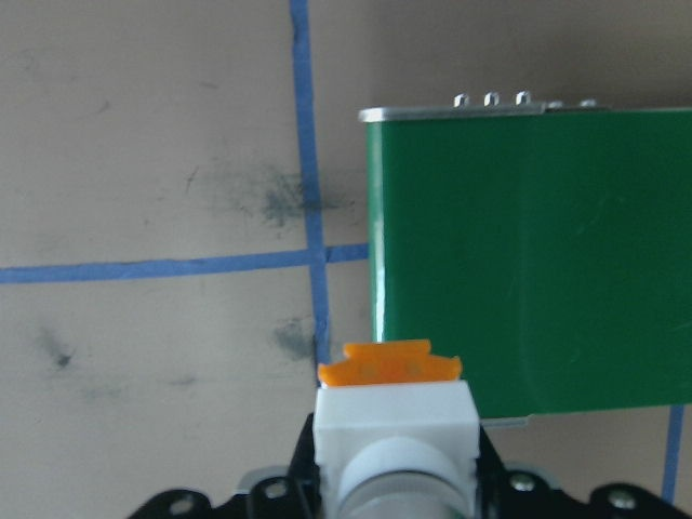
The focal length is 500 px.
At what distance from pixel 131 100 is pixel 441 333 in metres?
0.215

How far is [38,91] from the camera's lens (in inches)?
11.06

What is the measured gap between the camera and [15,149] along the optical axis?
287 millimetres

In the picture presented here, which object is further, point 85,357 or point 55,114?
point 85,357

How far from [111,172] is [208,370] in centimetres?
13.5

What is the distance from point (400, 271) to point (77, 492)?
27.6 cm

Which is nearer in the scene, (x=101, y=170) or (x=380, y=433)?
(x=380, y=433)

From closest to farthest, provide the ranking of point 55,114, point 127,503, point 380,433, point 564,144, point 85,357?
point 380,433, point 564,144, point 55,114, point 85,357, point 127,503

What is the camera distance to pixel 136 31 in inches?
10.88

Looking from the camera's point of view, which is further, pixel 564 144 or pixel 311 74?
pixel 311 74

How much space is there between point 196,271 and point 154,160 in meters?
0.070

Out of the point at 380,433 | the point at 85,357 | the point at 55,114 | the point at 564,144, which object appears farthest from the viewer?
the point at 85,357

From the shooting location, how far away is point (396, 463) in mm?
116

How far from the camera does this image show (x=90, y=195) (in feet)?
0.967

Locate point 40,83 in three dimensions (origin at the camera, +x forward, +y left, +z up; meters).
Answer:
(0.280, 0.176, 0.097)

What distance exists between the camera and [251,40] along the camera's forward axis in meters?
0.280

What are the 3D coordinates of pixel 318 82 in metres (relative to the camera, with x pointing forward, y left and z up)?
(0.286, 0.019, 0.100)

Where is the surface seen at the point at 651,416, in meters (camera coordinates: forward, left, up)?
(0.343, -0.206, -0.111)

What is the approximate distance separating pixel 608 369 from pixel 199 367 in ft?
0.781

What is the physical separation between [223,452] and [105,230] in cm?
16.3

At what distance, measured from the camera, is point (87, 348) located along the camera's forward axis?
315 mm

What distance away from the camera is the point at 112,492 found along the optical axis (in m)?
0.338

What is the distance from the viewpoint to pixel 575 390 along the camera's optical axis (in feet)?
0.836
